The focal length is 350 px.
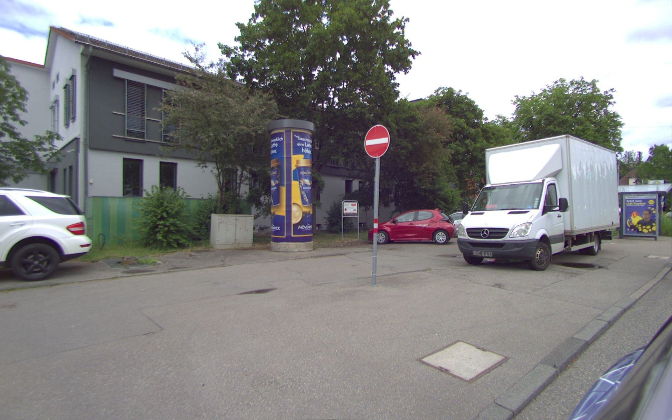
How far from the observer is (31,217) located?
6.94 metres

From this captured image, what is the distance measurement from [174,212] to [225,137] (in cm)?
326

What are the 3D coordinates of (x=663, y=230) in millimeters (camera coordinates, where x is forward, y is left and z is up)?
(16767, -16002, -1157)

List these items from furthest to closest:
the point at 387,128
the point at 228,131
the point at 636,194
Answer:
1. the point at 636,194
2. the point at 228,131
3. the point at 387,128

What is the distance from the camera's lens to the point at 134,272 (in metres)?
8.75

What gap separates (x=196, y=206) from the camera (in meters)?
14.1

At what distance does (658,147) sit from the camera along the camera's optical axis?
69391 mm

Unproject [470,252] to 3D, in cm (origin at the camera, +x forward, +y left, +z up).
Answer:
(905, -362, -116)

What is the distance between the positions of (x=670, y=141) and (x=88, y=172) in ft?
307

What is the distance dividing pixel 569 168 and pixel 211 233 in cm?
1123

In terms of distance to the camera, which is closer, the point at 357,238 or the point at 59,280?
the point at 59,280

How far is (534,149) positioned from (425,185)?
9083 mm

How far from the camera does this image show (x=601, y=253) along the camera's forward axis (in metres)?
11.1

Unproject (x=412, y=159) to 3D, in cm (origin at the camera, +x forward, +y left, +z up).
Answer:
(1875, -437, 244)

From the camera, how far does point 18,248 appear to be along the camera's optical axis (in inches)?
274

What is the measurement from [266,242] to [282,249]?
3.13m

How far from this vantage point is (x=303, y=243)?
1133 centimetres

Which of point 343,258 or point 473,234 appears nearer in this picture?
point 473,234

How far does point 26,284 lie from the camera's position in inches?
259

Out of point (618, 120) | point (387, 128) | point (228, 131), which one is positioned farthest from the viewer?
point (618, 120)

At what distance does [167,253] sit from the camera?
1060 cm

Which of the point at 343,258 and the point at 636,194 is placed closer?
the point at 343,258

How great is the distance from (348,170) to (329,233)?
18.3ft
